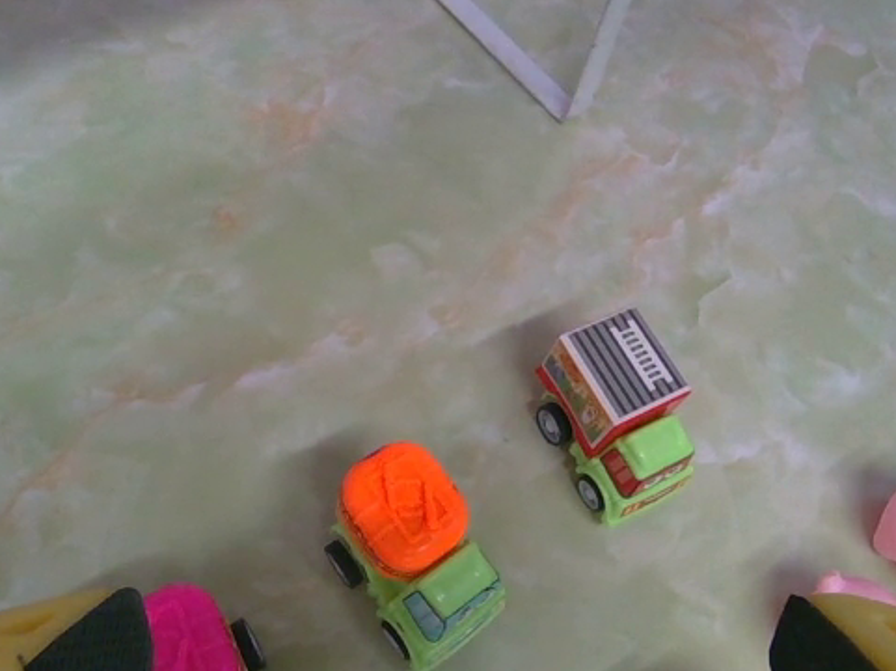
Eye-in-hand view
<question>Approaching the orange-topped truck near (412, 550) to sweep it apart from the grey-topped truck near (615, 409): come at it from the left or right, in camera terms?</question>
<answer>right</answer>
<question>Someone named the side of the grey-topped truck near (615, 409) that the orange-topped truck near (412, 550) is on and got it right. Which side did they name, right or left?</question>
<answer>left</answer>
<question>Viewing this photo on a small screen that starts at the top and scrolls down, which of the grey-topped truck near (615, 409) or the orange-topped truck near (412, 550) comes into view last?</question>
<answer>the orange-topped truck</answer>
